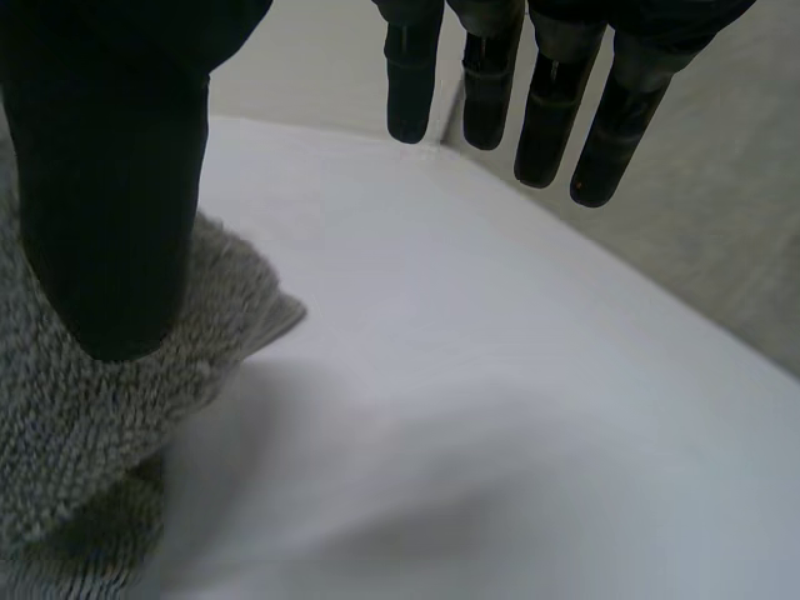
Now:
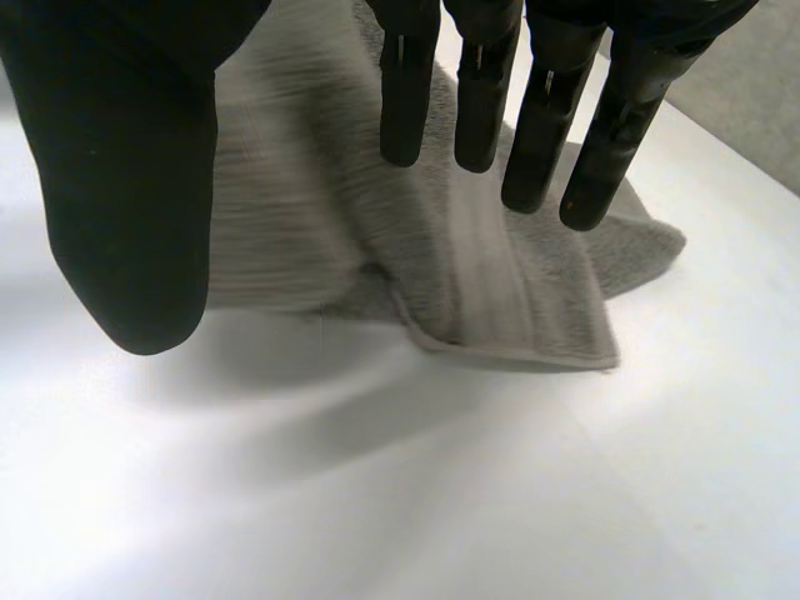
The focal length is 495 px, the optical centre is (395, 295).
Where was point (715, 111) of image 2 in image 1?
[643, 253]
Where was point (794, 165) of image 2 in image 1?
[727, 308]
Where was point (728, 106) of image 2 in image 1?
[653, 248]
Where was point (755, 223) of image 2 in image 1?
[683, 374]
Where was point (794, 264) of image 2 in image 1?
[728, 425]
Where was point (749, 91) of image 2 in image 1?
[671, 234]
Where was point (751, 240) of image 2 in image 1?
[676, 396]
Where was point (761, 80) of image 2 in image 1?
[680, 223]
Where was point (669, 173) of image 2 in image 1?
[585, 318]
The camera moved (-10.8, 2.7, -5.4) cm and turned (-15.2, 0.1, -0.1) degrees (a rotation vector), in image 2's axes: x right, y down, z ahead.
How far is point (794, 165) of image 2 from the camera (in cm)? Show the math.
Same point in image 1: (727, 308)
Lens distortion: small
Without the rotation = (727, 308) rotated by (15.2, -0.1, 0.1) degrees = (735, 175)
Parallax in x = 735 − 794 = -59 px
Pixels from centre = 735 − 395 = 340 px
Depth = (focal length × move right − pixels from centre × move ahead) / parallax = (495 × (-10.8) − 340 × (-5.4)) / (-59) = (-5346 − (-1836)) / (-59) = -3510 / (-59) = 59.5 cm
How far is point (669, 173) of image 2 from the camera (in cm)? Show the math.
Same point in image 1: (585, 318)
Lens distortion: small
Without the rotation = (585, 318) rotated by (15.2, -0.1, 0.1) degrees = (588, 185)
Parallax in x = 588 − 669 = -81 px
Pixels from centre = 588 − 395 = 193 px
Depth = (focal length × move right − pixels from centre × move ahead) / parallax = (495 × (-10.8) − 193 × (-5.4)) / (-81) = (-5346 − (-1042.2)) / (-81) = -4303.8 / (-81) = 53.1 cm
